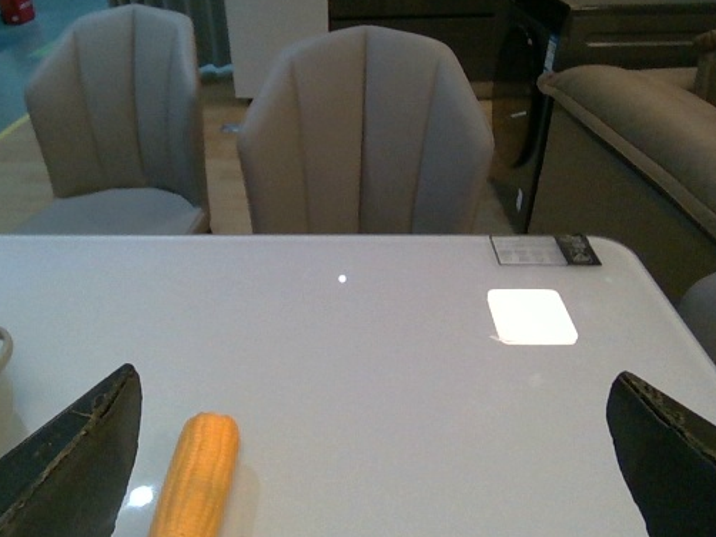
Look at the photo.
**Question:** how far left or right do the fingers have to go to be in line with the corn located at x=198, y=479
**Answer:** 104 mm to the left

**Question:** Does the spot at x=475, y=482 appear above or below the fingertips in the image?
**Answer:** below

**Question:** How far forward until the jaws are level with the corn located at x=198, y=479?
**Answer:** ~206 mm

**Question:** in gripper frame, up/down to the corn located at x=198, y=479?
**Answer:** 280 mm down

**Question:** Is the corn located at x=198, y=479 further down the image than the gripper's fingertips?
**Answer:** yes

